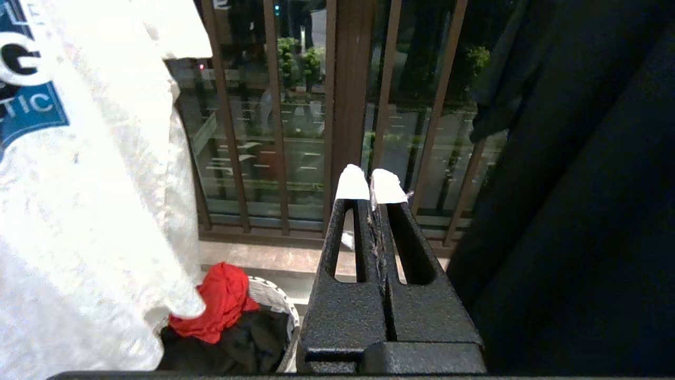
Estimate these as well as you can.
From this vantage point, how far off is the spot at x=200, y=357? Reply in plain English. Its depth is about 80.2 cm.
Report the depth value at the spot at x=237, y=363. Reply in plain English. It's 79.3 cm away.
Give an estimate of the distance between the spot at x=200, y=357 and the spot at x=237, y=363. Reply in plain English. About 9.3 cm, straight-line.
